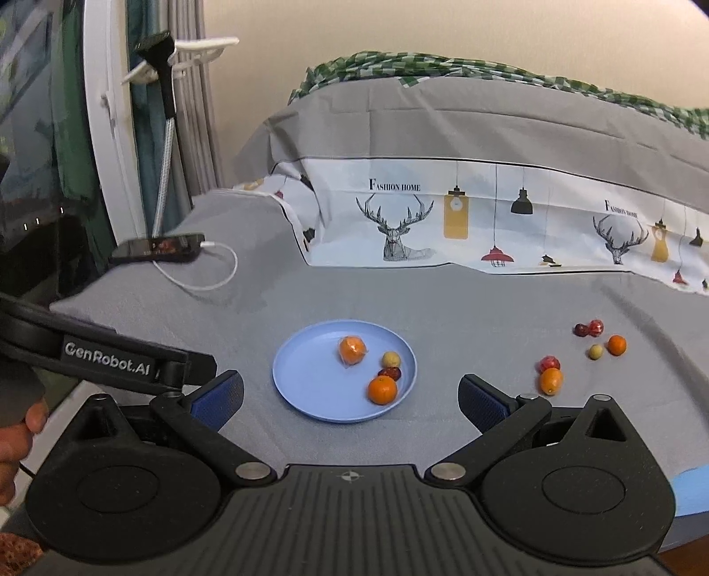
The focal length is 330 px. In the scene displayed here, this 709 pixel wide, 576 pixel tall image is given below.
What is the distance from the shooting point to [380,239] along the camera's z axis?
78.3 cm

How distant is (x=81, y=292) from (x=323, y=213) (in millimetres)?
566

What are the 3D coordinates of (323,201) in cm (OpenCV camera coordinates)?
(-7.0, -22.9, 77.8)

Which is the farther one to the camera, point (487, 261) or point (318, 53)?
point (318, 53)

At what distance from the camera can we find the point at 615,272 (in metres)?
0.611

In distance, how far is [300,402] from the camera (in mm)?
406

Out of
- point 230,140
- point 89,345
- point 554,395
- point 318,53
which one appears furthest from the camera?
point 230,140

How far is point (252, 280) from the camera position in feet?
1.765

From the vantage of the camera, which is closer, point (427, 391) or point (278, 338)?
point (427, 391)

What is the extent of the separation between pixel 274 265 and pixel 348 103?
0.466 m

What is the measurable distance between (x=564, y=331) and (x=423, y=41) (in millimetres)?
830

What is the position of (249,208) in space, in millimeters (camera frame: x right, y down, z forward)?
(-200, -172, 608)

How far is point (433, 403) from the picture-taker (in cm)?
40.2

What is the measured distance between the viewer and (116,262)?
41.7cm

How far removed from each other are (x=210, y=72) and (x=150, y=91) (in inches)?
11.38

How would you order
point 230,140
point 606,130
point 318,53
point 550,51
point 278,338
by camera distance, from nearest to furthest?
point 278,338, point 606,130, point 550,51, point 318,53, point 230,140

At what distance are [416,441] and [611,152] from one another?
804 mm

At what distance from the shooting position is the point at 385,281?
665 mm

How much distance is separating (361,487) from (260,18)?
122.1 centimetres

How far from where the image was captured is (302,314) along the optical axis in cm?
57.3

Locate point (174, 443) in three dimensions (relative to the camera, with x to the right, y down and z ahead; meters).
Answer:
(-0.045, 0.037, 0.069)

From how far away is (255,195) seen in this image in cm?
65.5

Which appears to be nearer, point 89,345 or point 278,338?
point 89,345
